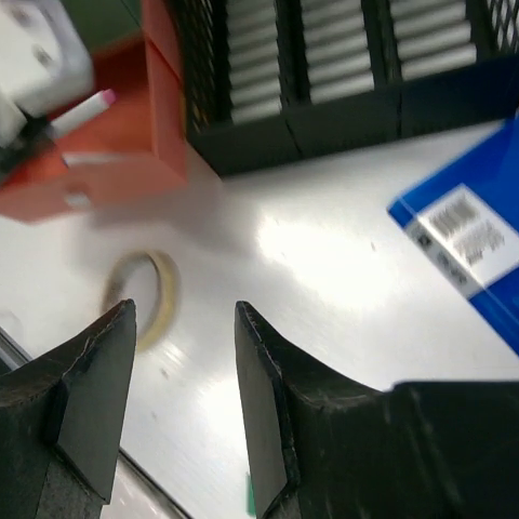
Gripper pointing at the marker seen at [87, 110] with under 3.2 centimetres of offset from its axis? No.
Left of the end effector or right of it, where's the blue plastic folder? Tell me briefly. Hmm, right.
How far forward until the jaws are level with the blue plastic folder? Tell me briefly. 15 centimetres in the pointing direction.
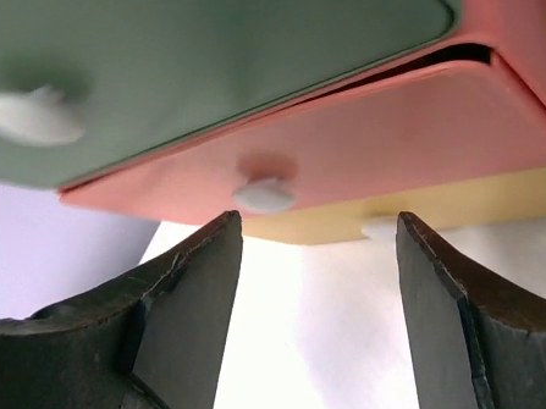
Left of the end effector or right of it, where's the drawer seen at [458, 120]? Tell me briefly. Hmm, right.
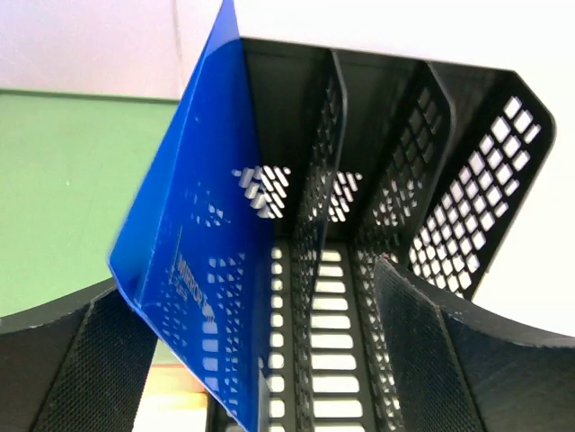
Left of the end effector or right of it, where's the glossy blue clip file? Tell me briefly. Hmm, left.
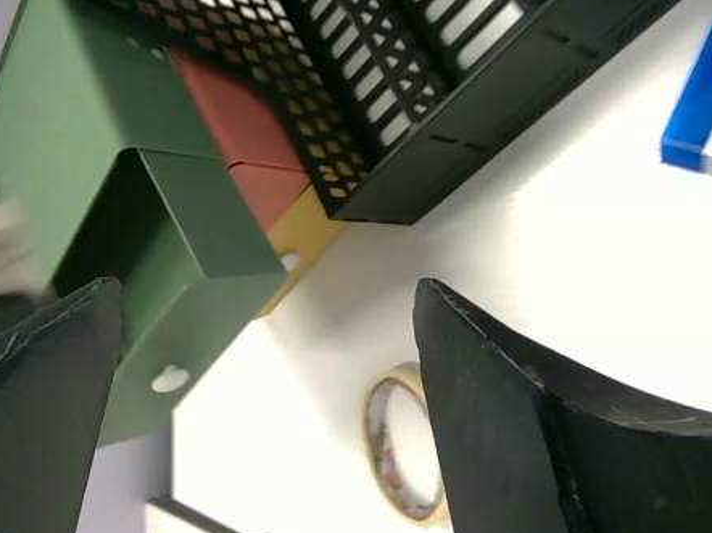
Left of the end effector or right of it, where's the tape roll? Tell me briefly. Hmm, right.
